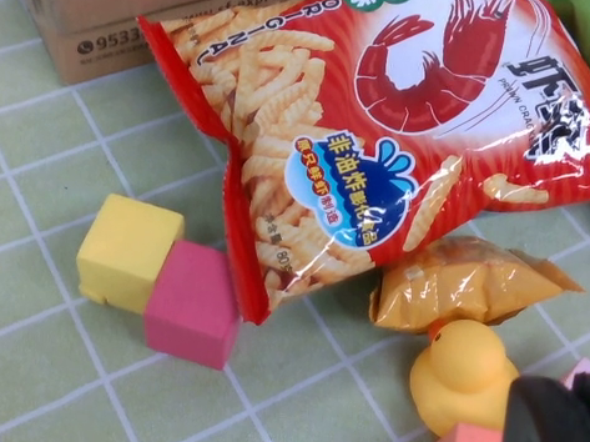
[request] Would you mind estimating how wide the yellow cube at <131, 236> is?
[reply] Roughly 3.6 cm.
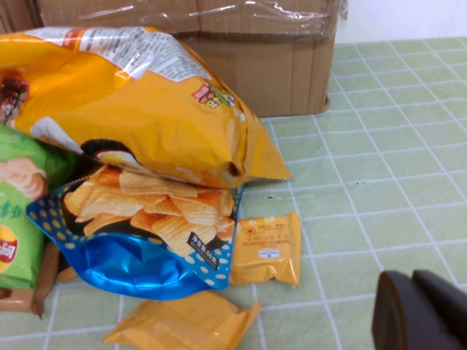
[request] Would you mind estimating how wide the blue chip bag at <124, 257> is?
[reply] Roughly 7.5 cm.
